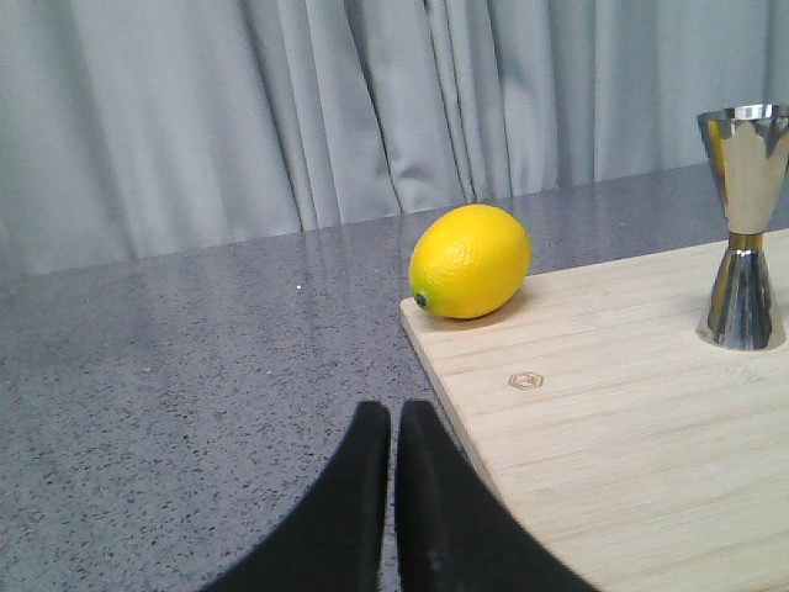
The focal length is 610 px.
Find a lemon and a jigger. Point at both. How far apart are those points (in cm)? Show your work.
Lemon: at (470, 262), depth ~ 34.8 cm
Jigger: at (745, 228), depth ~ 29.6 cm
Difference across the image ~ 12.7 cm
Depth difference = 34.8 - 29.6 = 5.2 cm
Distance = sqrt(difference across the image**2 + depth difference**2) = sqrt(12.7**2 + 5.2**2) = 13.7 cm
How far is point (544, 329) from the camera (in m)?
0.35
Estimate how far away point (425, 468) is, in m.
0.09
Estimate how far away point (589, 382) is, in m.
0.29
